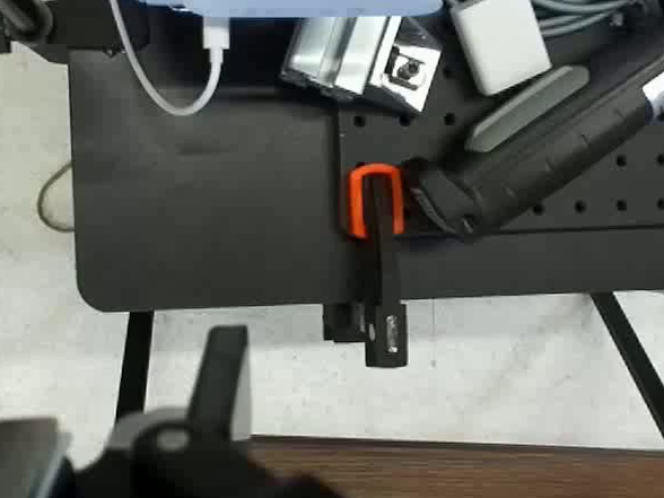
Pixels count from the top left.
Prompt: Is the gap between the camera and the black handle @ [592, 125] smaller than 25 cm? Write 1 for yes and 0 for no.
Response: 0

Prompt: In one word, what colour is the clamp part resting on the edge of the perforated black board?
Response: Orange

Prompt: How much distance separates the camera from the spot at pixel [614, 108]?
Response: 44.3 cm

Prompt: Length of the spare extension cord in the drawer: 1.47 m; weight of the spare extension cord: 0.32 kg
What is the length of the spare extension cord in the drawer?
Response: 1.47 m

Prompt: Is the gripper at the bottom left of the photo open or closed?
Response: The gripper looks open.

Prompt: How far does the spot at pixel [241, 188] sit from the black handle @ [592, 125]?
Response: 19.3 cm

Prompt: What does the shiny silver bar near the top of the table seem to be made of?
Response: Metal, likely aluminum

Prompt: What distance is the spot at pixel [401, 390] from the camera at?
Response: 119.7 cm

